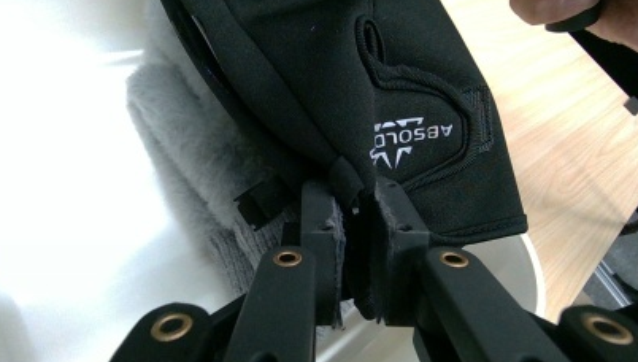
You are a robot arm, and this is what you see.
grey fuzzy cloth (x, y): (180, 142)
